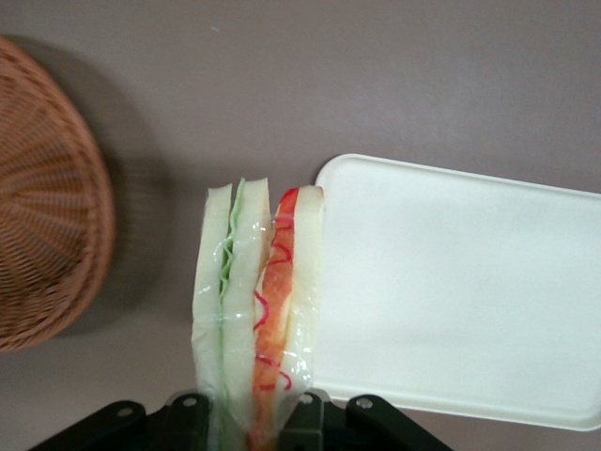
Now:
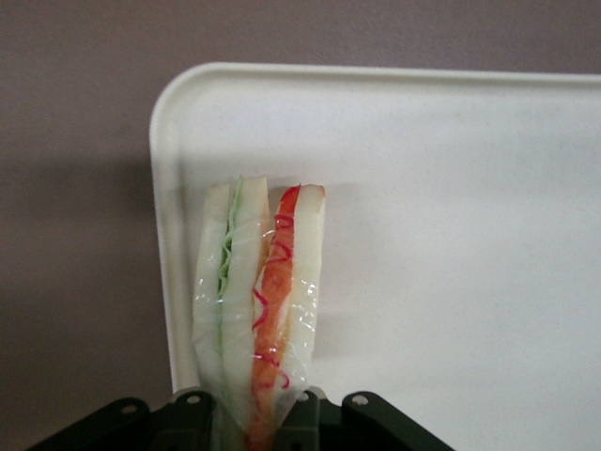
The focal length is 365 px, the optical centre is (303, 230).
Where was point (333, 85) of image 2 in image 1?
[407, 168]
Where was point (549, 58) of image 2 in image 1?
[519, 170]
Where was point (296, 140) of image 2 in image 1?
[383, 193]
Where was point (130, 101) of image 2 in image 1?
[304, 162]
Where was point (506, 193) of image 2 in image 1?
[489, 235]
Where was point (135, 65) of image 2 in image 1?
[311, 145]
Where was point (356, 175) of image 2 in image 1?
[411, 215]
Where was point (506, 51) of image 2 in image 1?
[497, 163]
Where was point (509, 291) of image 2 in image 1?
[484, 290]
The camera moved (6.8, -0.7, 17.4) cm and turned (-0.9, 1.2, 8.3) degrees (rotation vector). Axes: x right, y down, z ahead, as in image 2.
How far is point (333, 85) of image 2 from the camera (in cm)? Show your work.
Match in image 1: (407, 168)
Lens distortion: small
With the camera's turn undone = (407, 168) rotated by (0.9, -1.2, -8.3) degrees = (389, 149)
Parallax in y = 149 - 85 = 64 px
Pixels from centre = 149 - 230 = -81 px
Depth = (focal length × move down - pixels from centre × move ahead) / parallax = (365 × (-0.7) - (-81) × 17.4) / 64 = (-255.5 - (-1409.4)) / 64 = 1153.9 / 64 = 18.0 cm
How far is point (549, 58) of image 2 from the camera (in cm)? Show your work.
Match in image 1: (519, 170)
Lens distortion: small
With the camera's turn undone = (519, 170) rotated by (0.9, -1.2, -8.3) degrees = (498, 135)
Parallax in y = 135 - 58 = 77 px
Pixels from centre = 135 - 230 = -95 px
Depth = (focal length × move down - pixels from centre × move ahead) / parallax = (365 × (-0.7) - (-95) × 17.4) / 77 = (-255.5 - (-1653)) / 77 = 1397.5 / 77 = 18.1 cm
